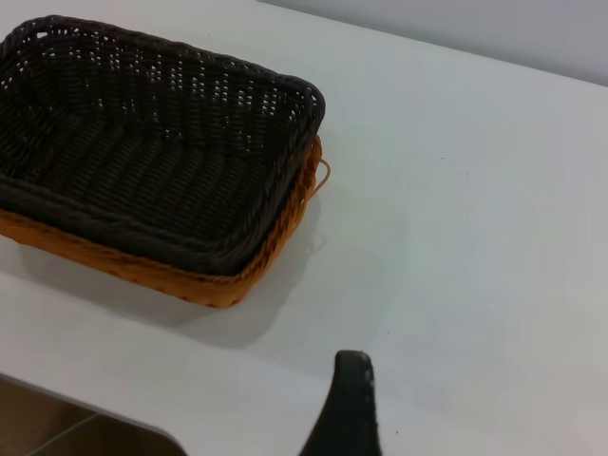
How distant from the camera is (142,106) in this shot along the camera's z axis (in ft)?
1.930

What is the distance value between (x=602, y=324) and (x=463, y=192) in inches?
7.29

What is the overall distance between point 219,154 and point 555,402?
387 mm

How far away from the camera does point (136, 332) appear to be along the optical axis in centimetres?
51.3

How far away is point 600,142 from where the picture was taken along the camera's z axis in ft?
2.210

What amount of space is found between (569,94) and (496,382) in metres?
0.407

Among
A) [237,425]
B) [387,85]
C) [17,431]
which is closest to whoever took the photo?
[237,425]

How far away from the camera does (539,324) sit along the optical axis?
535 mm

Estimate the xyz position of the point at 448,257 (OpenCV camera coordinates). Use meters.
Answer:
(0.148, 0.025, 0.573)

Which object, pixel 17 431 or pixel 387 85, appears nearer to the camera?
pixel 387 85

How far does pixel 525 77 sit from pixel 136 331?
22.07 inches

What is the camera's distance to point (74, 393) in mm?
480

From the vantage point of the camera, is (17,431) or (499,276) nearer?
(499,276)

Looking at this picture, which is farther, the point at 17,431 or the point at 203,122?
the point at 17,431

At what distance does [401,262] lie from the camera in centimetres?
56.7

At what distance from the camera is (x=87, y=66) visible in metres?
0.573

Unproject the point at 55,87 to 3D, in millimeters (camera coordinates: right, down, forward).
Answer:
(-247, -148, 593)

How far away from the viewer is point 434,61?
746mm

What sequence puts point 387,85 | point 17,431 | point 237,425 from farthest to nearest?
1. point 17,431
2. point 387,85
3. point 237,425

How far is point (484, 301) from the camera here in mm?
546

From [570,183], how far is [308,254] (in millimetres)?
304

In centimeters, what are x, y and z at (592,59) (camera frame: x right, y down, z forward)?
(37.0, -22.0, 73.5)

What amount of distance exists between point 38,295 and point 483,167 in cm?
47.3
